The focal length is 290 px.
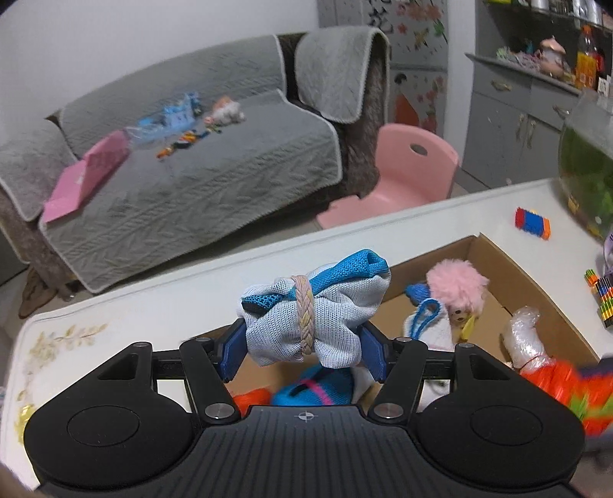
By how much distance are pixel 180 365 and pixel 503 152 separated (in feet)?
4.476

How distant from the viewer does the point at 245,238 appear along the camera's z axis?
3.436 feet

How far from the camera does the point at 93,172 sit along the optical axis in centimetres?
73.4

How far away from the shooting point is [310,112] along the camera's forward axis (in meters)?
1.002

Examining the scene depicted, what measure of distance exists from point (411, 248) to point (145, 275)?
1009mm

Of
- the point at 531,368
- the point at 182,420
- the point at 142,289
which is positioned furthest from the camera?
the point at 142,289

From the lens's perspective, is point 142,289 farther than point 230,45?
No

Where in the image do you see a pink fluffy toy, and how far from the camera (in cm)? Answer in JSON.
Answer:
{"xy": [455, 285], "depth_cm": 23.0}

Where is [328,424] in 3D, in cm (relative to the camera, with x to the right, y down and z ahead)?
(0.5, 3.5, 5.4)

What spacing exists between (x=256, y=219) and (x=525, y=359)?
941 mm

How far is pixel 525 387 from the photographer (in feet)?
0.182

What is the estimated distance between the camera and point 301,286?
0.128 metres

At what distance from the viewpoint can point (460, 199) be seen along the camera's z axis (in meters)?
0.415

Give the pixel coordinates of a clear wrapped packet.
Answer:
(524, 335)

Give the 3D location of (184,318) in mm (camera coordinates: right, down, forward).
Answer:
(-134, 65, 295)

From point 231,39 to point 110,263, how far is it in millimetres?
1195

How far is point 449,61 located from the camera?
101.2 centimetres

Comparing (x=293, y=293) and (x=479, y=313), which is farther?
(x=479, y=313)

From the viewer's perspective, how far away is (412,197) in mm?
757
